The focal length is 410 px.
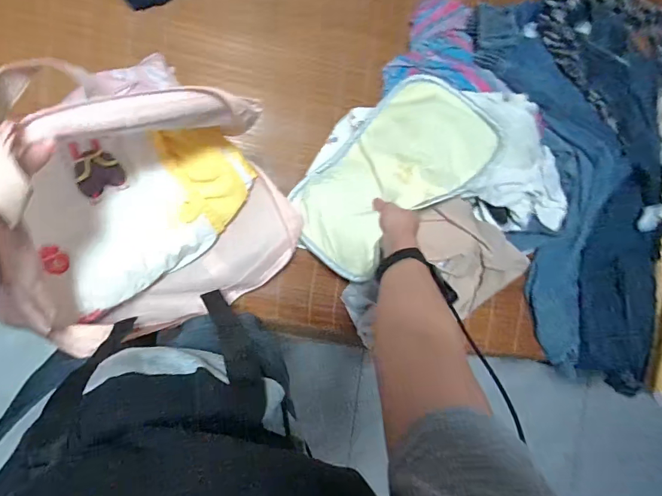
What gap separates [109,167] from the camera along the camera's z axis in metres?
0.57

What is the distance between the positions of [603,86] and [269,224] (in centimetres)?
62.9

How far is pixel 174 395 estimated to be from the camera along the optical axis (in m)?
0.35

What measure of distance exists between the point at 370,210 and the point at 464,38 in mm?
370

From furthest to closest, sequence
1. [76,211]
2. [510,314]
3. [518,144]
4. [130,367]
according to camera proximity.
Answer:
[510,314], [518,144], [76,211], [130,367]

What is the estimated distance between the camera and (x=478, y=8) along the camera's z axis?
759 millimetres

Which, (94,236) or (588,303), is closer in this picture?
(94,236)

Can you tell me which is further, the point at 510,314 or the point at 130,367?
the point at 510,314

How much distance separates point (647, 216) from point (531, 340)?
1.042 feet

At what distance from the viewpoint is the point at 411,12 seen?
2.562 ft

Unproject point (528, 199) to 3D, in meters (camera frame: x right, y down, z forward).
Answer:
(0.342, -0.085, 0.759)

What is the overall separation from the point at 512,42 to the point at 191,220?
2.072ft

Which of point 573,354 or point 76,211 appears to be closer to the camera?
point 76,211

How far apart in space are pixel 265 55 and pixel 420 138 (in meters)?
0.33

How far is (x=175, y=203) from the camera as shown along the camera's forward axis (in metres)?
0.60

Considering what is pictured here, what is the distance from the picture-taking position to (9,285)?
1.264 ft

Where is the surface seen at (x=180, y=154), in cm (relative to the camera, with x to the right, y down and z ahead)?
(-21.3, -13.2, 56.6)

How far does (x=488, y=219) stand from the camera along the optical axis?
2.603 ft

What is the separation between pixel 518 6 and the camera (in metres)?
0.74

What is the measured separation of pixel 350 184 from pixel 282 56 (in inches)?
11.27

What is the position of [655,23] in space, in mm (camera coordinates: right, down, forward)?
(626, -437, 870)

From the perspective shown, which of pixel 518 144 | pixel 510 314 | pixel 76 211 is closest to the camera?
pixel 76 211

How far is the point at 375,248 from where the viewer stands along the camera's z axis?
669mm
